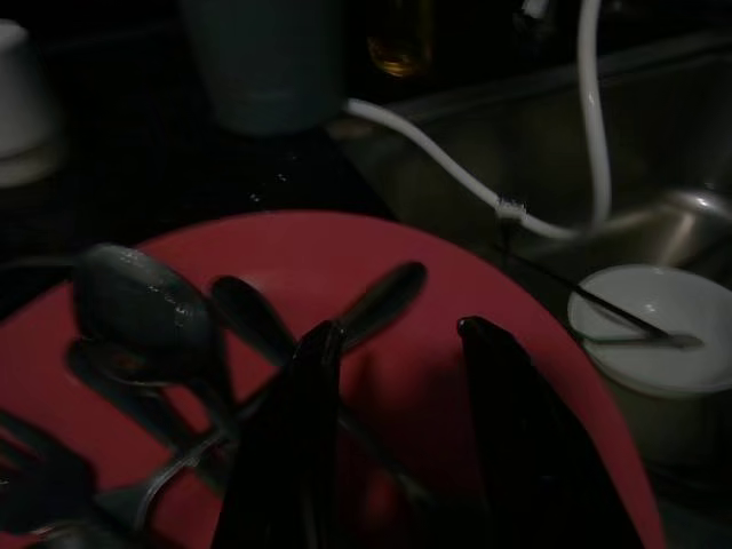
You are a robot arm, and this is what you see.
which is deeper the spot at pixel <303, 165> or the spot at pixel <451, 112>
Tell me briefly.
The spot at pixel <451, 112> is further.
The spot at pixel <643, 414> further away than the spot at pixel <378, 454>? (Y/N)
Y
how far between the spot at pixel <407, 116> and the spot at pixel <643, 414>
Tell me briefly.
Roughly 28.3 centimetres in a straight line.
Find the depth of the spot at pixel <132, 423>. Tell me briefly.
I'd estimate 15.7 centimetres.
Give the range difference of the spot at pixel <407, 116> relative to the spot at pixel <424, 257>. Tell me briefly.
The spot at pixel <407, 116> is 15.7 centimetres farther back.
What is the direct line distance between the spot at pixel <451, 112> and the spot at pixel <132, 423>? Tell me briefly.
Approximately 30.0 centimetres.
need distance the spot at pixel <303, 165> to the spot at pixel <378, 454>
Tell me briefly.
roughly 18.4 centimetres
